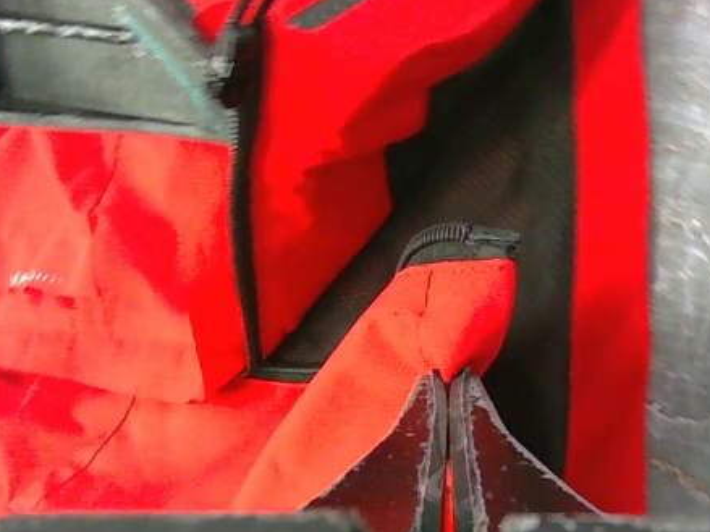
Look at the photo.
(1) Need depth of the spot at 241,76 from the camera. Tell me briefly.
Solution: Depth: 6.9 inches.
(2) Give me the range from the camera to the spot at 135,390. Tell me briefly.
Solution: About 13.3 inches from the camera.
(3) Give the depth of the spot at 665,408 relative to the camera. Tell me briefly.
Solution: About 6.7 inches from the camera.
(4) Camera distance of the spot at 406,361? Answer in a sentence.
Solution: It's about 5.8 inches away.
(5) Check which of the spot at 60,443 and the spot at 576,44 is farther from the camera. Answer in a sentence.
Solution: The spot at 60,443 is more distant.
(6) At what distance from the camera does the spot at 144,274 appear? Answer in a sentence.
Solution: That's 13.3 inches.
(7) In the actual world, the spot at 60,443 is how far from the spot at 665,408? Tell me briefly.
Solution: ~11.7 inches
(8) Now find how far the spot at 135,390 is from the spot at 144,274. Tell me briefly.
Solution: Straight line: 2.1 inches.
